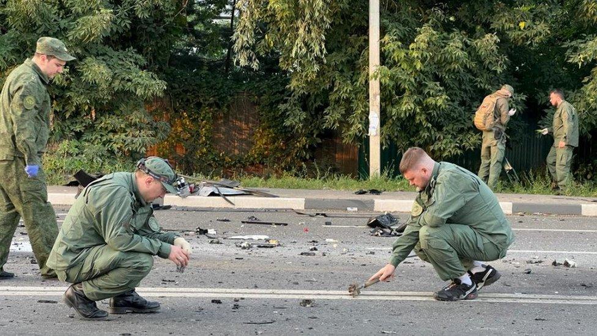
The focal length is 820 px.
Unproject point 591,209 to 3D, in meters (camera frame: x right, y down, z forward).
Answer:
(4.63, 0.65, 12.97)

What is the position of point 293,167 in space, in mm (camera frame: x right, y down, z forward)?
(-128, -15, 20172)

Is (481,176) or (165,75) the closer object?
(481,176)

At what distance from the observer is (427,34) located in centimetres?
1555

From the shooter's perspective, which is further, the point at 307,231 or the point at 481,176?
the point at 481,176

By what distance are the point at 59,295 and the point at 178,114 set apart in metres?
14.1

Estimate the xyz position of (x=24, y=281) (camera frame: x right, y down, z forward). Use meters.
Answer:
(-2.23, 0.93, 6.69)

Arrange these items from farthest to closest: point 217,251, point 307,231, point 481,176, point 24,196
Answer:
point 481,176 → point 307,231 → point 217,251 → point 24,196

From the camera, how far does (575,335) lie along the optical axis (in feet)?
17.7

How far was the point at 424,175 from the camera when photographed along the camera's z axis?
237 inches

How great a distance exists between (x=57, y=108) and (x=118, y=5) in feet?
7.83

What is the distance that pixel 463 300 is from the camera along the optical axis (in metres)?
6.29

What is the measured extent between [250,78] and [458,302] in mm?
15157

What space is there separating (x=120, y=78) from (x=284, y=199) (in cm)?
509

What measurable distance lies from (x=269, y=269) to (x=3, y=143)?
2527 mm

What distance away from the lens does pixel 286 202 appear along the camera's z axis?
42.1ft

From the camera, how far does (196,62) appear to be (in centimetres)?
2117

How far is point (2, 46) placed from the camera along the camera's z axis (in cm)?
1529

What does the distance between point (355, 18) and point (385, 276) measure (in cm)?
1190

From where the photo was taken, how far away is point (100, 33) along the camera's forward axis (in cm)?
1532

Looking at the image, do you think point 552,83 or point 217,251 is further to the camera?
point 552,83

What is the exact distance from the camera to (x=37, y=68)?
6.66 meters

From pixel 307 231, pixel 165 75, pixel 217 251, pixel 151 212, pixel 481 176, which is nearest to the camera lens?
pixel 151 212
